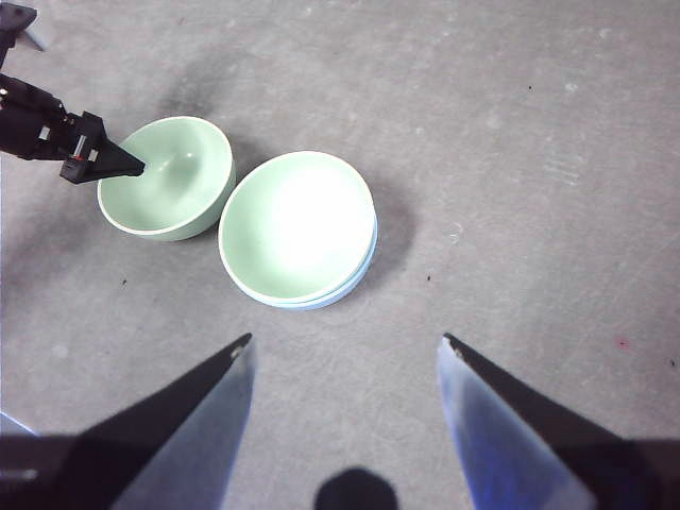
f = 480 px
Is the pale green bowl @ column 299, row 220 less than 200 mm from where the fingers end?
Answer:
no
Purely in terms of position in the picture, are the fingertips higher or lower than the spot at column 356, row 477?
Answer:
higher
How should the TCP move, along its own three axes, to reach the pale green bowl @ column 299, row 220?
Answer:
48 mm to the left, 65 mm down and 337 mm forward
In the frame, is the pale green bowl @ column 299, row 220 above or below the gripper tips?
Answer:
above
